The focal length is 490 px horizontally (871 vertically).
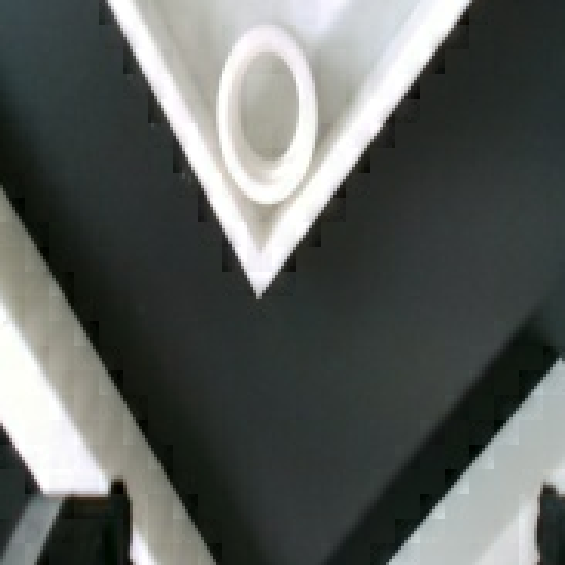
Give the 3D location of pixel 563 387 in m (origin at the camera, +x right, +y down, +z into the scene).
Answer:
(0.116, 0.024, 0.198)

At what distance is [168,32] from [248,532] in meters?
0.124

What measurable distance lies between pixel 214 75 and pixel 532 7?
120 millimetres

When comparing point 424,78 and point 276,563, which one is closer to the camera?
point 424,78

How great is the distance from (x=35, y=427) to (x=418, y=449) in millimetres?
152

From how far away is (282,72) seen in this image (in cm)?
18.1

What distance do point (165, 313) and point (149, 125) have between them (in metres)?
0.043

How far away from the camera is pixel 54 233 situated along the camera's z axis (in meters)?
0.196

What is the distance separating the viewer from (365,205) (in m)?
0.193

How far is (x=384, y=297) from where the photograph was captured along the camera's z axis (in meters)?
0.200

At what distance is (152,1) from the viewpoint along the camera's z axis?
0.175 m

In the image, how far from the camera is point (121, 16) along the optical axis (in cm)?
15.4

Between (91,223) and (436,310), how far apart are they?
0.141 m

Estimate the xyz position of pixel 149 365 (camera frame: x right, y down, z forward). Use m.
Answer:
(-0.055, 0.019, 0.206)

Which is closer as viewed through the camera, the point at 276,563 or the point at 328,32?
the point at 328,32

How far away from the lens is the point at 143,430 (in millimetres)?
211

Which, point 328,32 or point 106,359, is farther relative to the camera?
point 106,359

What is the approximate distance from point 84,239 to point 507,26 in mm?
169

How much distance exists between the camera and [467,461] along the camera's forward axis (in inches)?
8.37

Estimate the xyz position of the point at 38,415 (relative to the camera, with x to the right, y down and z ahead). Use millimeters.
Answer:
(-88, 27, 181)

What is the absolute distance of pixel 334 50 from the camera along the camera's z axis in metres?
0.180
